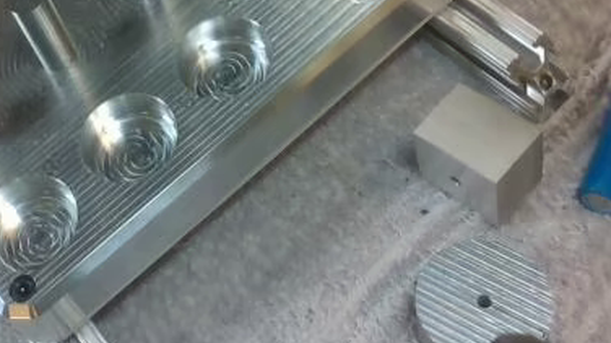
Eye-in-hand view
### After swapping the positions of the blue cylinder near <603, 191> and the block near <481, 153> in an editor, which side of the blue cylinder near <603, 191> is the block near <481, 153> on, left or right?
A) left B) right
B

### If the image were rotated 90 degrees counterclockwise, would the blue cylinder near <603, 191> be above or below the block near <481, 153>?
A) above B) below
A

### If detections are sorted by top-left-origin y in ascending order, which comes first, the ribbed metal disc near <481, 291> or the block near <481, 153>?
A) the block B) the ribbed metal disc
A

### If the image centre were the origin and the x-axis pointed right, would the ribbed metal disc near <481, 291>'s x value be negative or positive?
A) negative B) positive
B

